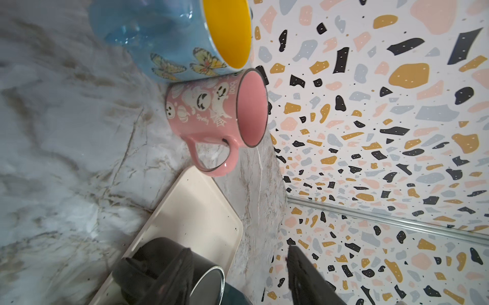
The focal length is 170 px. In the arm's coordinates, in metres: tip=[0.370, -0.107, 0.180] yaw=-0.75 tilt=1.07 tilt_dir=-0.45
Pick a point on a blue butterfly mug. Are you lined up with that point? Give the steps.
Blue butterfly mug: at (186, 39)
Where the gripper would land if lowered straight down: (93, 196)
Offset right in the picture ≈ 0.046 m
Offset up in the picture ≈ 0.133 m
Picture right, in the arm's axes = (cos(yaw), sin(yaw)) = (cos(-0.75), sin(-0.75)) = (0.732, -0.682)
Picture up, in the arm's axes = (-sin(yaw), cos(yaw)) = (0.682, 0.732)
Move = offset right × picture right + offset up × picture up = 0.046 × (0.732, -0.682) + 0.133 × (0.682, 0.732) = (0.124, 0.066) m
New position = tip + move = (0.370, -0.107) + (0.124, 0.066) = (0.494, -0.041) m
Length of the move = √(0.124² + 0.066²) = 0.140 m
Lined up (within 0.02 m)? 0.140 ≥ 0.02, so no
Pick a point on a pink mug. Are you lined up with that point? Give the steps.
Pink mug: at (216, 108)
Where the gripper would land if lowered straight down: (93, 196)
Offset right in the picture ≈ 0.085 m
Offset up in the picture ≈ 0.083 m
Picture right, in the arm's axes = (cos(yaw), sin(yaw)) = (cos(-0.75), sin(-0.75)) = (0.732, -0.682)
Picture up, in the arm's axes = (-sin(yaw), cos(yaw)) = (0.682, 0.732)
Move = offset right × picture right + offset up × picture up = 0.085 × (0.732, -0.682) + 0.083 × (0.682, 0.732) = (0.119, 0.003) m
New position = tip + move = (0.370, -0.107) + (0.119, 0.003) = (0.489, -0.104) m
Length of the move = √(0.119² + 0.003²) = 0.119 m
Lined up (within 0.02 m)? 0.119 ≥ 0.02, so no
